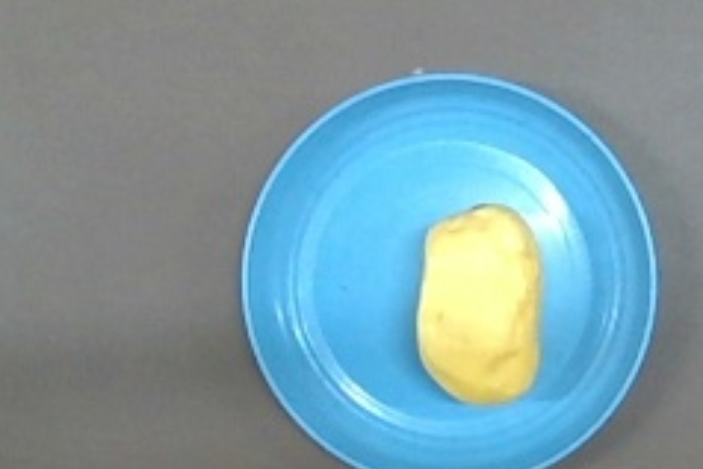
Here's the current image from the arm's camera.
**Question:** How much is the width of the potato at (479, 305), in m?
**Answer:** Roughly 0.06 m.

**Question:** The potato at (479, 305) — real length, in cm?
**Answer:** Roughly 9 cm.

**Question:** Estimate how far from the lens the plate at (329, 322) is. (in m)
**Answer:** Roughly 0.56 m.

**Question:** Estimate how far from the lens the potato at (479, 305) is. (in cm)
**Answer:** Roughly 51 cm.

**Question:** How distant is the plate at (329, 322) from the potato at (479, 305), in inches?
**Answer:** Roughly 4 in.

